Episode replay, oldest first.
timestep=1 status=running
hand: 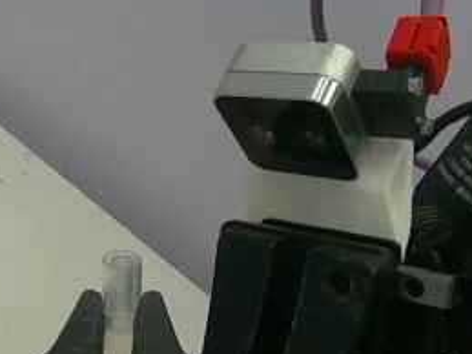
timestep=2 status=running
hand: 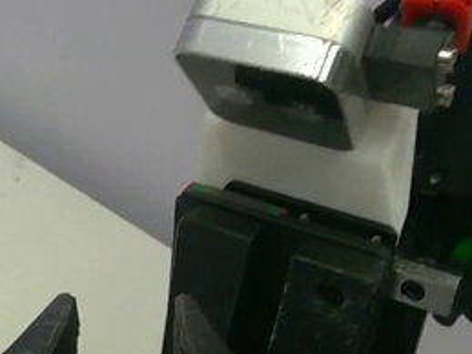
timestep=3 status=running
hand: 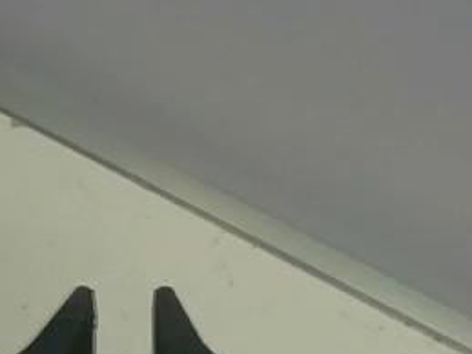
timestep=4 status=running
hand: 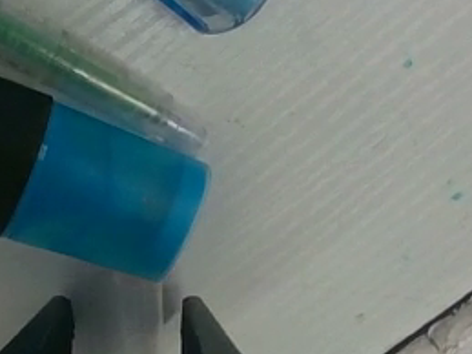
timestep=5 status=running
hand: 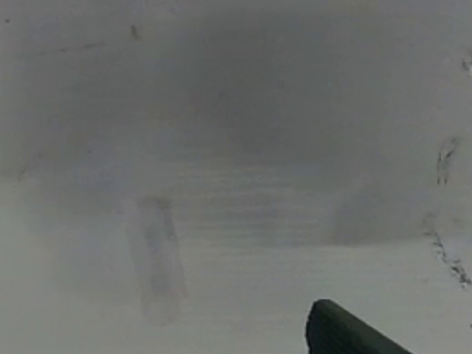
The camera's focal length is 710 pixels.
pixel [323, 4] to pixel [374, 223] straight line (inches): 2.1
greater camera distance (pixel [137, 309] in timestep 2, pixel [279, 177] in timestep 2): pixel [137, 309] in timestep 2
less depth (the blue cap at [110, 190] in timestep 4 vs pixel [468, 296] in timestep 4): blue cap at [110, 190] in timestep 4
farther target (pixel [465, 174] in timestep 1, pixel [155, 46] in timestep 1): pixel [155, 46] in timestep 1
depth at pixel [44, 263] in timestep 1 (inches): 27.2
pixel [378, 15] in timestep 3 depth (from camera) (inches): 13.5
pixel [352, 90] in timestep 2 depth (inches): 6.3
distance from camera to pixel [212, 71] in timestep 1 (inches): 31.8
